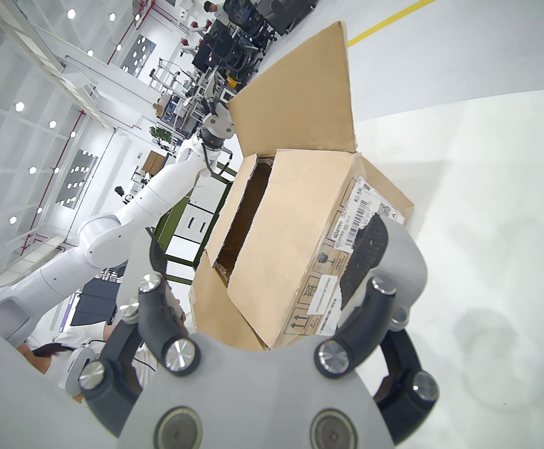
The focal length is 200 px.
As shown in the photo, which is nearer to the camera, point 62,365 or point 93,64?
point 62,365

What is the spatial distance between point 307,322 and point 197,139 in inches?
17.51

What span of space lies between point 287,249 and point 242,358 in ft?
0.60

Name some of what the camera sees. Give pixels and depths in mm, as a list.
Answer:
- box (289,237): 240 mm

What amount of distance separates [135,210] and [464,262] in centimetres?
62.7

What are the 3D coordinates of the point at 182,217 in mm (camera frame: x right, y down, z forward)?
(-797, 21, 1920)

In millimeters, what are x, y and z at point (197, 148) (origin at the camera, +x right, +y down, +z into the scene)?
(-164, -160, 482)

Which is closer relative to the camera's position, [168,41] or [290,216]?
[290,216]

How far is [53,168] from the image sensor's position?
195.32 inches

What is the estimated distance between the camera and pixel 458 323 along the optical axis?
21.0 cm

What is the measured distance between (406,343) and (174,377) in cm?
7.9

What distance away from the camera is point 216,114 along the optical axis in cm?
42.5

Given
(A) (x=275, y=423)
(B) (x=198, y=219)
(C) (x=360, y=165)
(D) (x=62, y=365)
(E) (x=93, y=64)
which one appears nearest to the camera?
(A) (x=275, y=423)

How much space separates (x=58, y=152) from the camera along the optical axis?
4.96m

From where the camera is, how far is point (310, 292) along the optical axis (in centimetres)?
22.1

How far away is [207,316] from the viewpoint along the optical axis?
13.66 inches

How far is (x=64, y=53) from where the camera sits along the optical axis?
3720 mm

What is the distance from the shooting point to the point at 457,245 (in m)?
0.24
